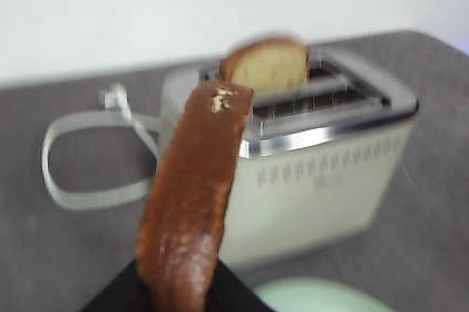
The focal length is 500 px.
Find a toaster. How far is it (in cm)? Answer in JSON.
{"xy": [324, 142], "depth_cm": 44.5}
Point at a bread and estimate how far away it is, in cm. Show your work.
Location: (272, 66)
Edges: (258, 41), (272, 92)
Span in the image = sqrt((272 - 258)^2 + (92 - 41)^2) = 53 px
Physical span: about 5.6 cm
Depth = focal length * physical span / span in the image = 500 * 5.6 / 53 = 52.8 cm
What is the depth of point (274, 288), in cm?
52.0
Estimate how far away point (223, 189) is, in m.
0.103
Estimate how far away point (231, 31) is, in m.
0.971
